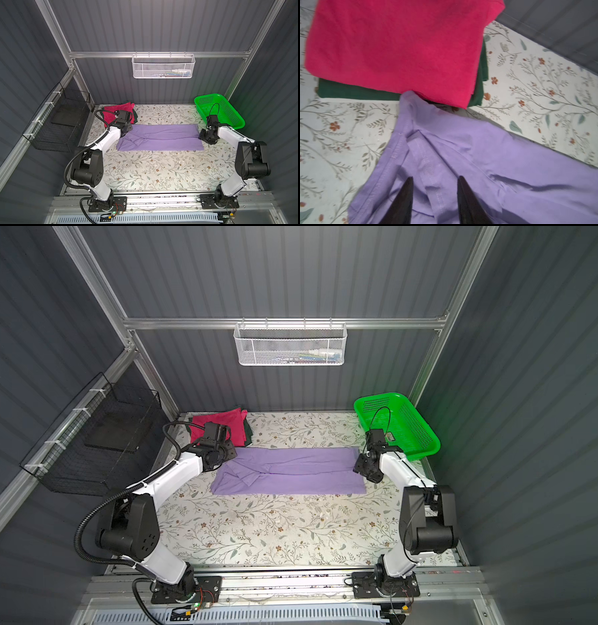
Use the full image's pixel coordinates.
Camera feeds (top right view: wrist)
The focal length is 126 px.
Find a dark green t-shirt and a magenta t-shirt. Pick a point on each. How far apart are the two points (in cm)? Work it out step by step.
Dark green t-shirt: at (352, 93), depth ≈ 17.5 cm
Magenta t-shirt: at (395, 44), depth ≈ 16.6 cm
Difference in the image plane ≈ 8.5 cm
Depth difference = 17.5 - 16.6 = 0.9 cm
Total distance = sqrt(difference in the image plane^2 + depth difference^2) = sqrt(8.5^2 + 0.9^2) = 8.5 cm
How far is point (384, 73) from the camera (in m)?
0.159
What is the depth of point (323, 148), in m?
0.188
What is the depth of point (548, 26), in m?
0.300
